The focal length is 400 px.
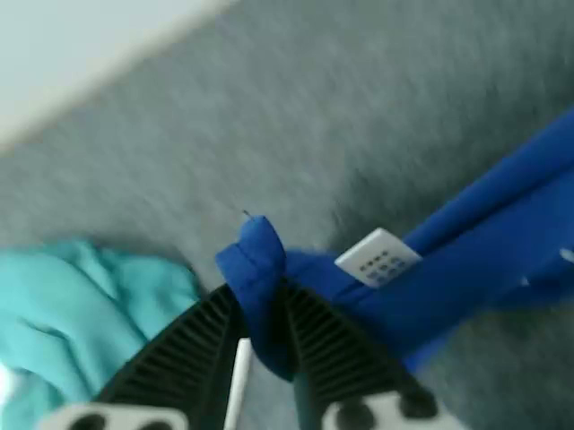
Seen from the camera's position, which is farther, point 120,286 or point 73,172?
point 73,172

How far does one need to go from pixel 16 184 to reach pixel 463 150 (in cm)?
48.0

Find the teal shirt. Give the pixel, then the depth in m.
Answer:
(80, 313), 0.284 m

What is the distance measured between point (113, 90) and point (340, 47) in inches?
10.56

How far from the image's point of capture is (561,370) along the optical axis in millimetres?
229

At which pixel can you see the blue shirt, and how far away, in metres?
(261, 261), 0.124 metres

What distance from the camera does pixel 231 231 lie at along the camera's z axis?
34.0cm

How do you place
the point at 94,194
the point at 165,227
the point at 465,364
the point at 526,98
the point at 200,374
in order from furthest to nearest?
the point at 94,194
the point at 165,227
the point at 526,98
the point at 465,364
the point at 200,374

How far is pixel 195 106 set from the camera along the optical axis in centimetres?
41.0

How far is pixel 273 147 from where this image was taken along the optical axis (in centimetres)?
35.5

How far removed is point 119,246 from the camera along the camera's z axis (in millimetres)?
384

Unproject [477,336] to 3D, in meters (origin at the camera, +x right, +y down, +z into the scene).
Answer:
(0.118, 0.074, 0.250)

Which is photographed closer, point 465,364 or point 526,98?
point 465,364

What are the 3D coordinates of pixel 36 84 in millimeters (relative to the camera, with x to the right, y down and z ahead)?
(-276, -146, 449)

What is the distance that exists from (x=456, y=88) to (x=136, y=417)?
317 mm

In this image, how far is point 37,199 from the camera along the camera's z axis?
1.488 feet

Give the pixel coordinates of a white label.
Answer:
[378,259]

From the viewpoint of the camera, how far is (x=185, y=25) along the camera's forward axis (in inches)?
17.53

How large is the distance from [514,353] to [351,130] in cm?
19.6

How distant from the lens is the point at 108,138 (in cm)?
44.3
